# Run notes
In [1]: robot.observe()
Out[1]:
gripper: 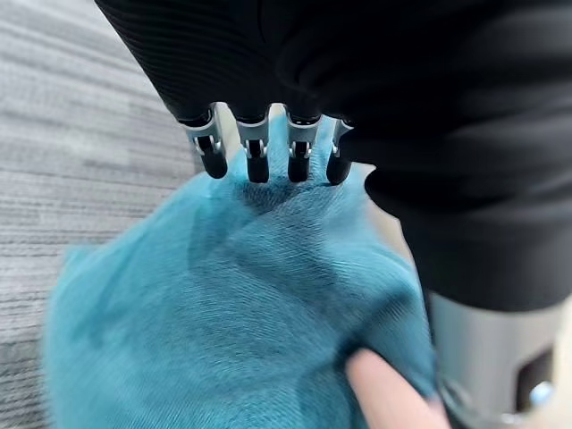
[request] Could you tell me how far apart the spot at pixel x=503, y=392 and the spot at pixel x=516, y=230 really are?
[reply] 4.6 cm
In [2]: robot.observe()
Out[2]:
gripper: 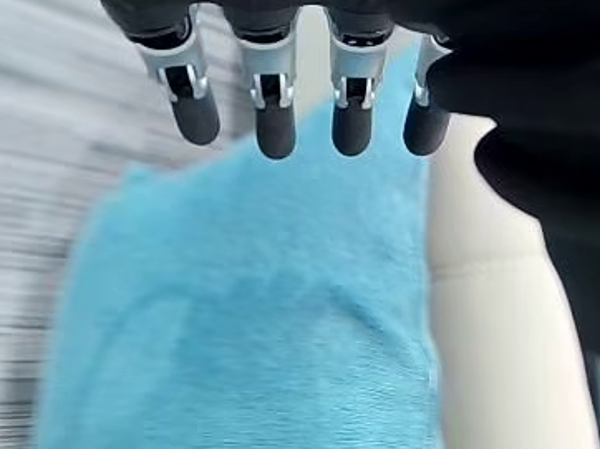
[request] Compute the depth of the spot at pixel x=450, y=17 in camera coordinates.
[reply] 6.4 cm
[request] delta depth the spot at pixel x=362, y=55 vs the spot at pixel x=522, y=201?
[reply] 8.4 cm
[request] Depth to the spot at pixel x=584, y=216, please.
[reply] 5.9 cm
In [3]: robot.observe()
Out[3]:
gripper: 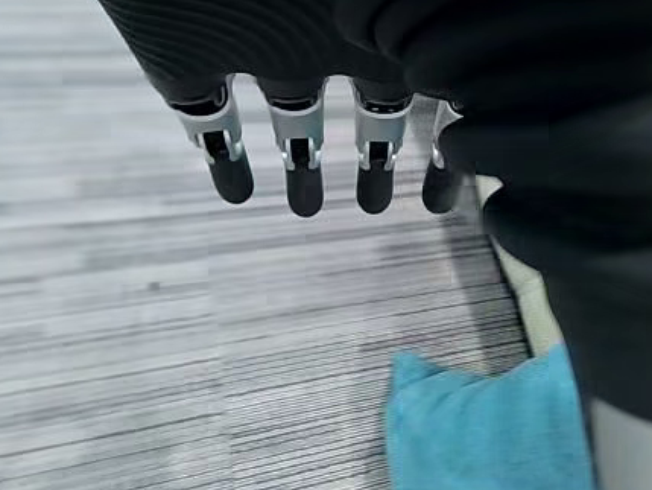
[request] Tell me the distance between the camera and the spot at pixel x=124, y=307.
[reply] 62.0 cm
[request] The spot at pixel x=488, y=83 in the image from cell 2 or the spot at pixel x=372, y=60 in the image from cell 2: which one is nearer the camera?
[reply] the spot at pixel x=488, y=83 in the image from cell 2
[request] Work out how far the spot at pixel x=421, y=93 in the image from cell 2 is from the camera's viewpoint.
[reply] 16.0 cm
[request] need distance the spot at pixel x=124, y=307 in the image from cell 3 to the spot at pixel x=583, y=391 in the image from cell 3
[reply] 62.5 cm
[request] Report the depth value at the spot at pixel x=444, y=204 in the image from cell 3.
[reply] 18.4 cm
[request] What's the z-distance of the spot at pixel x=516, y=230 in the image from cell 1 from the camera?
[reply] 5.2 cm
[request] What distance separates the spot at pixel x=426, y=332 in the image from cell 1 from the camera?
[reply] 14.5 cm
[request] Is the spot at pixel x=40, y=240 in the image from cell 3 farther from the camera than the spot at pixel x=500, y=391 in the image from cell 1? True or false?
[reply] true
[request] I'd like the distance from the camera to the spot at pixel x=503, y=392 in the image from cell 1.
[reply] 7.0 cm
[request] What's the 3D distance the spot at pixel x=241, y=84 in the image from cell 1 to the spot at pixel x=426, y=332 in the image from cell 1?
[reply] 14.2 cm
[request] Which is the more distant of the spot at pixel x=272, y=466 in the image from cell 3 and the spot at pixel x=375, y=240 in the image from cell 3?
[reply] the spot at pixel x=375, y=240 in the image from cell 3
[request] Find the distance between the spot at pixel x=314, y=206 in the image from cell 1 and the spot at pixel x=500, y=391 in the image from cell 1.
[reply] 12.5 cm
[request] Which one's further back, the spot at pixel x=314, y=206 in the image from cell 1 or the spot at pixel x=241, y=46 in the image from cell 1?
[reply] the spot at pixel x=314, y=206 in the image from cell 1
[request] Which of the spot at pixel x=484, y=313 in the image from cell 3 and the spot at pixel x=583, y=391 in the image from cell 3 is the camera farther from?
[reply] the spot at pixel x=484, y=313 in the image from cell 3
